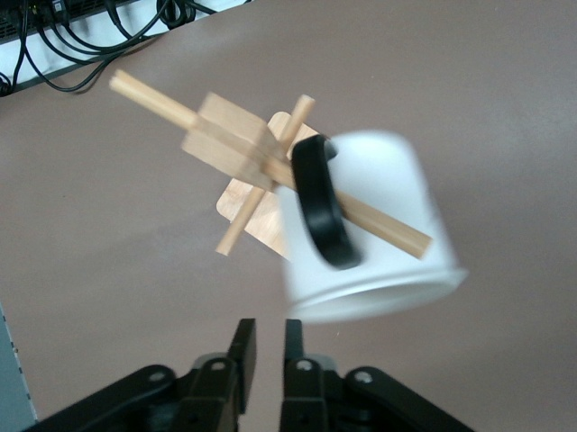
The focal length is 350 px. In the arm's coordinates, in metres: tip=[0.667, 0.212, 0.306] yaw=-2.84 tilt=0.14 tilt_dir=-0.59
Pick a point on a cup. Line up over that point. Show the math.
Cup: at (393, 180)
Going straight down, the gripper lands at: (305, 270)
Offset right in the picture: about 0.062 m
Offset up in the picture: about 0.080 m
Picture right, in the arm's axes = (cos(yaw), sin(yaw)) = (cos(-2.84), sin(-2.84)) = (-0.955, -0.297)
Picture up, in the arm's axes = (-sin(yaw), cos(yaw)) = (0.297, -0.955)
Move = offset right * picture right + offset up * picture up = 0.062 * (-0.955, -0.297) + 0.080 * (0.297, -0.955) = (-0.035, -0.095) m
New position = tip + move = (0.667, 0.212) + (-0.035, -0.095) = (0.632, 0.117) m
Length of the move = sqrt((-0.035)^2 + (-0.095)^2) = 0.101 m
Already lined up (within 0.02 m)? 0.101 >= 0.02, so no
